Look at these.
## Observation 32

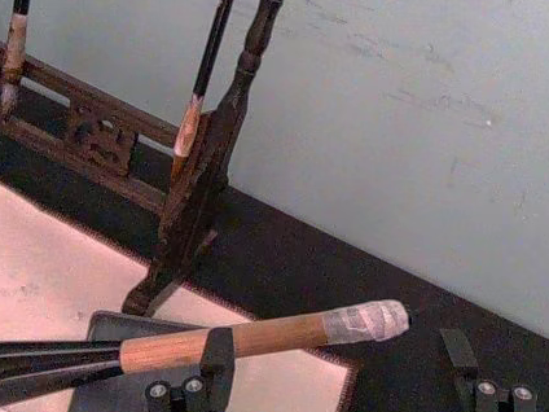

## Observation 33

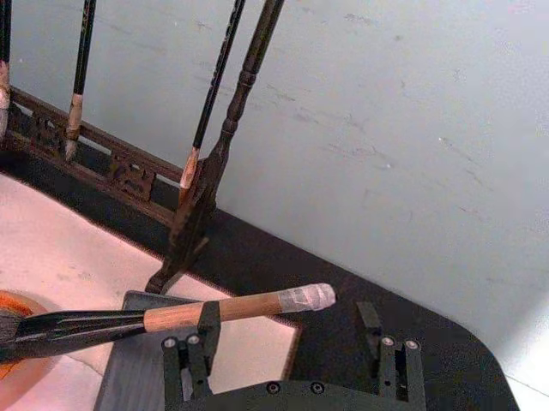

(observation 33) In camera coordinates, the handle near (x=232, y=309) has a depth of 20.0 cm.
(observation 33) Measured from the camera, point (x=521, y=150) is 36.8 cm away.
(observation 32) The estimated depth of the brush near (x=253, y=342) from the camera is 20.4 cm.
